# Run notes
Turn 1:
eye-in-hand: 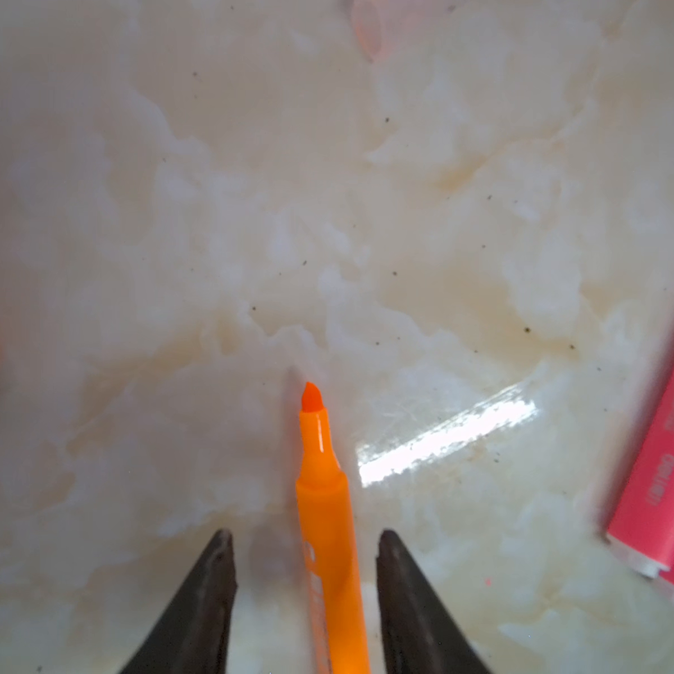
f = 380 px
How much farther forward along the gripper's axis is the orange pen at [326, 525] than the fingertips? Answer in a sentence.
In the pointing direction, the distance still to close between the jaws and the orange pen at [326, 525] is 0.9 centimetres.
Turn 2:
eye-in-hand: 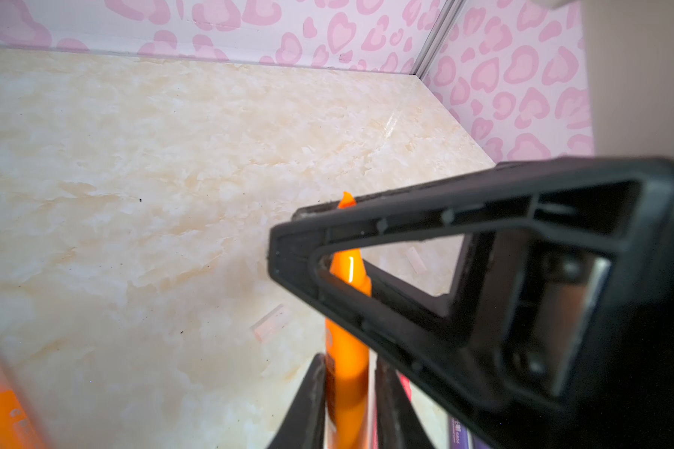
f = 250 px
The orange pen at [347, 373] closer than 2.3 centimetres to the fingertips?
Yes.
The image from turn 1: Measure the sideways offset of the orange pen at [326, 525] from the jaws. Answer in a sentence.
The left/right gap between the gripper fingers and the orange pen at [326, 525] measures 0.7 centimetres right.
